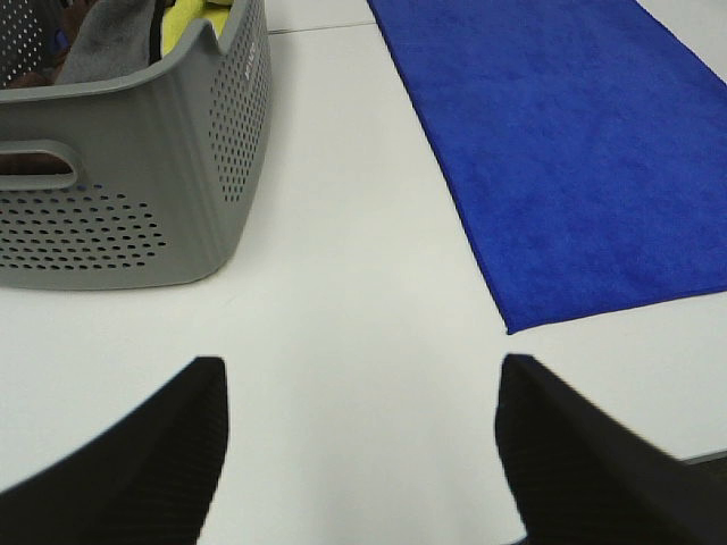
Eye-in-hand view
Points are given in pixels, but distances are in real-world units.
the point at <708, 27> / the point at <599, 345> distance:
18 inches.
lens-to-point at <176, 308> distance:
17 inches.
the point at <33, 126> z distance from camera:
12 inches.
